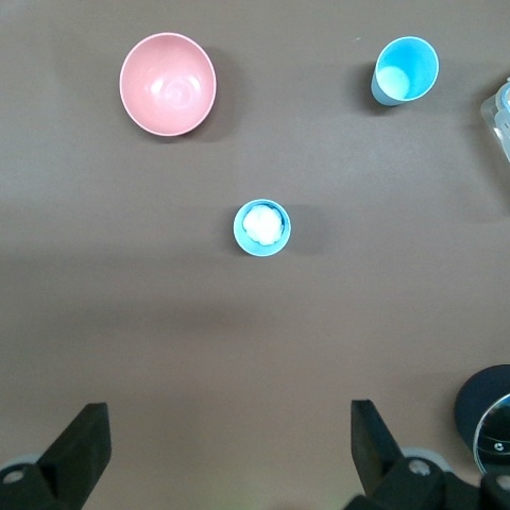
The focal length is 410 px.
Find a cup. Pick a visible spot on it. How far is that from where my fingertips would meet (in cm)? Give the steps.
Where the fingertips would meet: pixel (231, 406), depth: about 16.4 cm
Cup: pixel (406, 71), depth: about 56.6 cm
Forward = object depth - fingertip depth = 56.6 - 16.4 = 40.2 cm
Right of the fingertips: about 21.5 cm
Down from the fingertips: about -31.6 cm
Straight-line distance = sqrt(forward^2 + right^2 + down^2) = sqrt(40.2^2 + 21.5^2 + (-31.6)^2) = 55.5 cm
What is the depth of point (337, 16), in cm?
57.0
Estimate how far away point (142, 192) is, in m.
0.631
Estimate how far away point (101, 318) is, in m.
0.668
